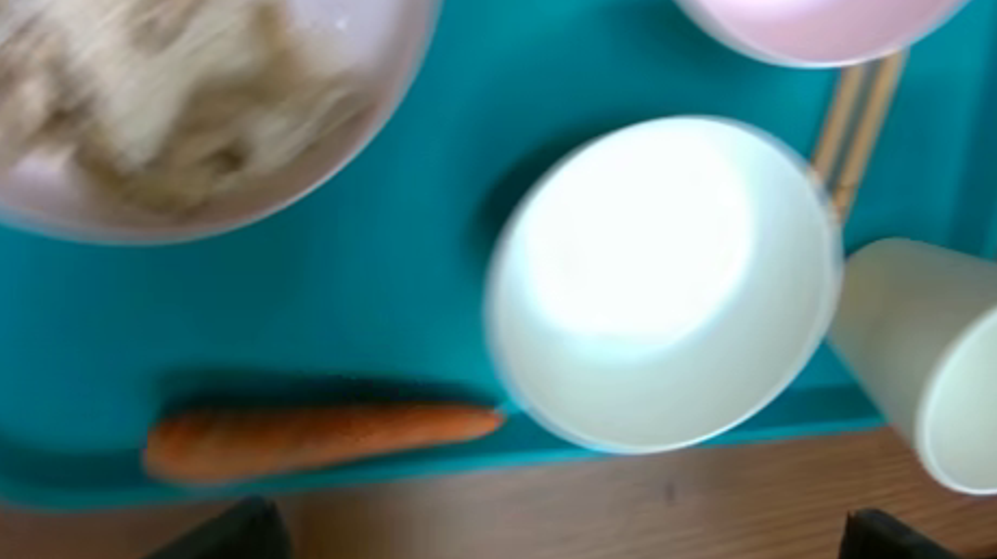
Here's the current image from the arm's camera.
Question: For the smaller white bowl near [666, 274] to end up at the carrot near [213, 445], does it shift right or left? Format: JSON
Answer: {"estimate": "left"}

Question: Picture-wise, does getting the carrot near [213, 445] to the smaller white bowl near [666, 274] require moving it down or up? Format: JSON
Answer: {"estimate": "up"}

